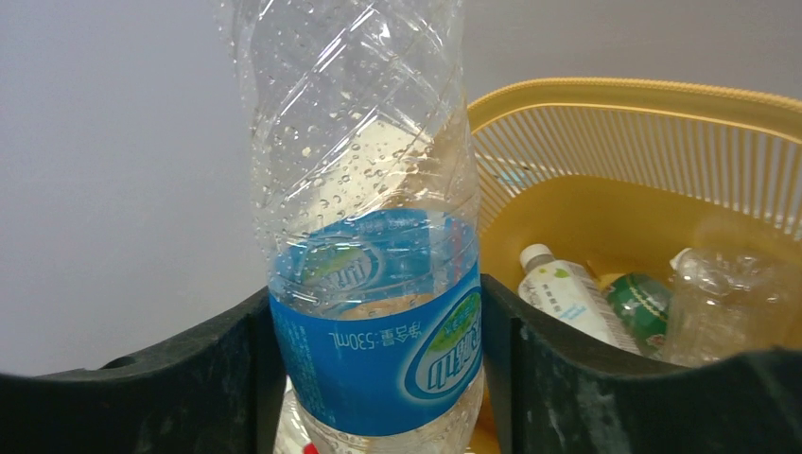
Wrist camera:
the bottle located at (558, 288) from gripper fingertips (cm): 22.2
